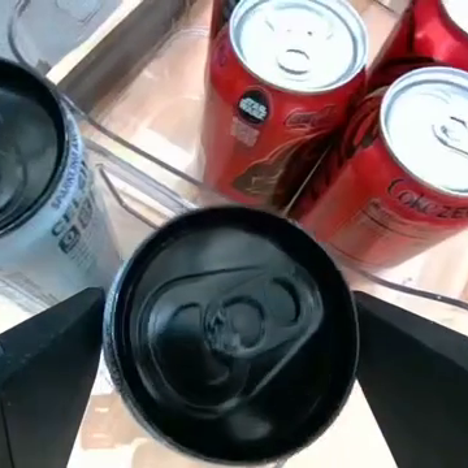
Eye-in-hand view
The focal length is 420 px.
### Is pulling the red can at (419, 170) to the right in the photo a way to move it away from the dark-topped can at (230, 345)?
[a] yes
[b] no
a

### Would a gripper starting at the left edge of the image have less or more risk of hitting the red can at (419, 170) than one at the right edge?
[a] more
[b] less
b

